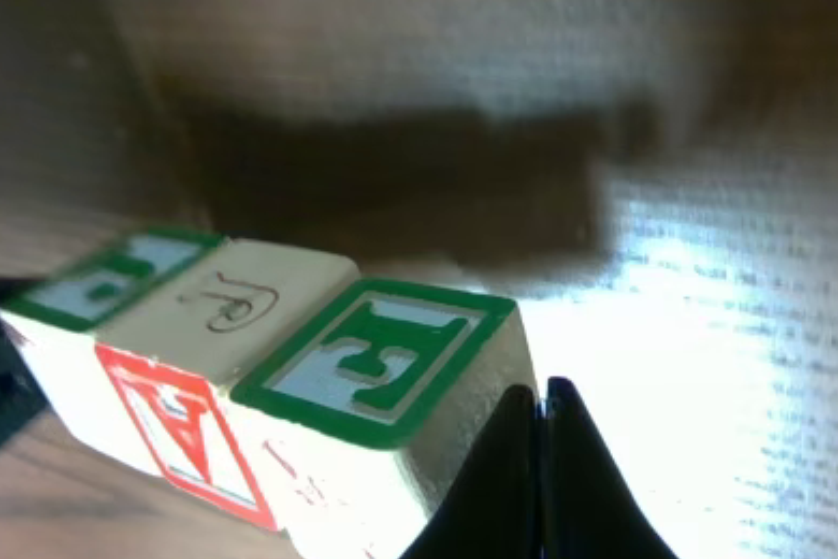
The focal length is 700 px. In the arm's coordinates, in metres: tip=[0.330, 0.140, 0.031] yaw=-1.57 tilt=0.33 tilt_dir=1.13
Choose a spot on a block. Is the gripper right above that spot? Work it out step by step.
Block: at (362, 405)
Spot straight below the gripper: (584, 307)
Error right in the image: about -0.019 m
Error up in the image: about 0.007 m (measured parallel to the ground, though from here the point appears below the landing spot)
Image right, in the arm's axes = (cos(yaw), sin(yaw)) = (cos(-1.57), sin(-1.57)) = (0.001, -1.000)
Image up, in the arm's axes = (-sin(yaw), cos(yaw)) = (1.000, 0.001)
Move = error right * image right + error up * image up = -0.019 * (0.001, -1.000) + 0.007 * (1.000, 0.001) = (0.007, 0.019) m
New position = tip + move = (0.330, 0.140) + (0.007, 0.019) = (0.337, 0.159) m
Distance to move = sqrt(0.007^2 + 0.019^2) = 0.02025 m
Lined up (within 0.02 m)? 0.02025 >= 0.02, so no
